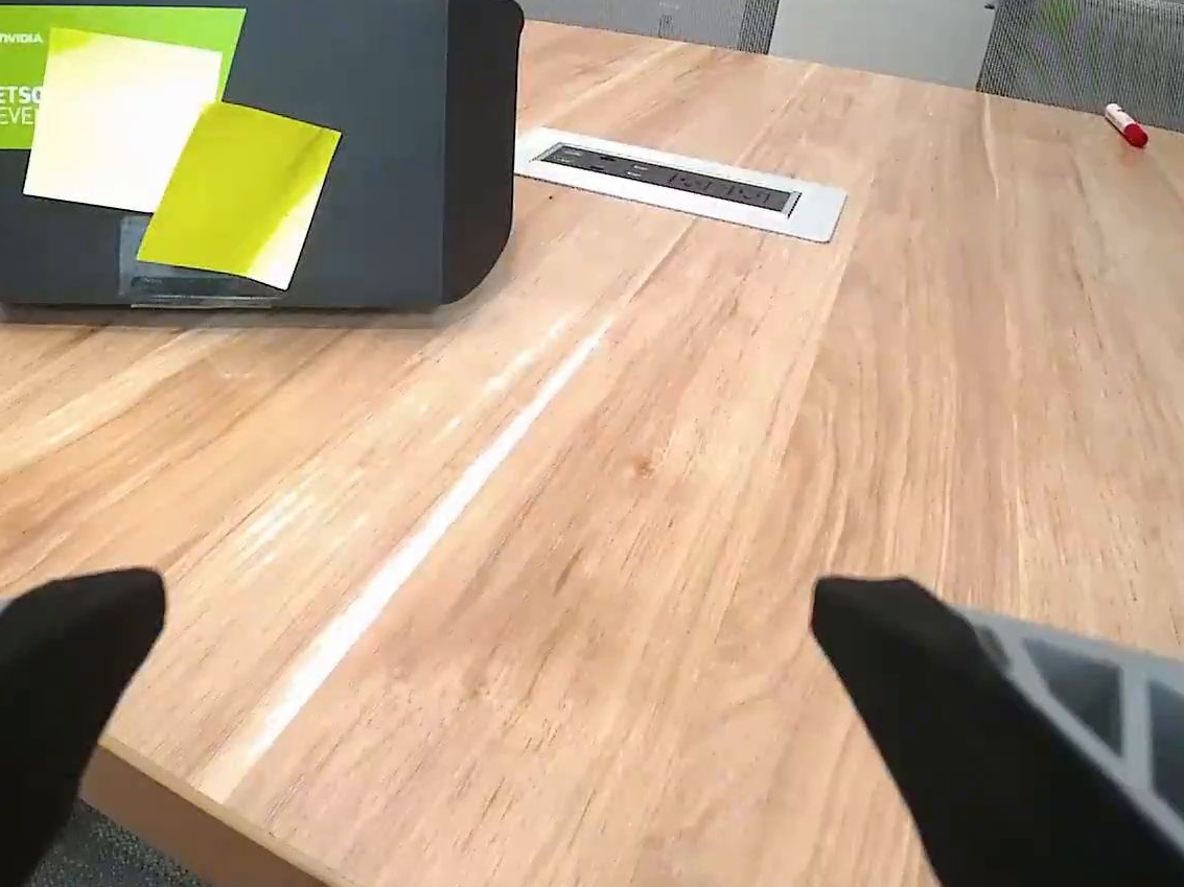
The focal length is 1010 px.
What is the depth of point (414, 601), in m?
0.321
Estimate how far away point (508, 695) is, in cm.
28.9
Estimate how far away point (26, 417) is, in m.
0.397
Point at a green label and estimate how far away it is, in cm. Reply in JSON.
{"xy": [1, 52], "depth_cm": 43.7}
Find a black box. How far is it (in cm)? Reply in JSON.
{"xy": [364, 46], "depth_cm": 45.3}
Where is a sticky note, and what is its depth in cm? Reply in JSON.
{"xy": [242, 196], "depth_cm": 45.4}
